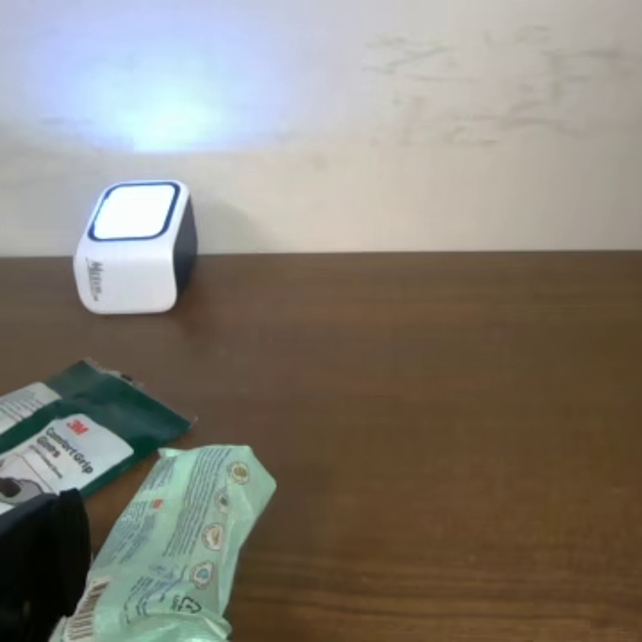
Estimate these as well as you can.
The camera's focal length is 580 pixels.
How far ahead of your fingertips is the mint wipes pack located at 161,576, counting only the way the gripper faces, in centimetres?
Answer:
10
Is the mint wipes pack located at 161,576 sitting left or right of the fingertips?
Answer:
left
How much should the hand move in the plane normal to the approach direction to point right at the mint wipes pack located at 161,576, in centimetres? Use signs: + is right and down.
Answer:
(-8, 13)
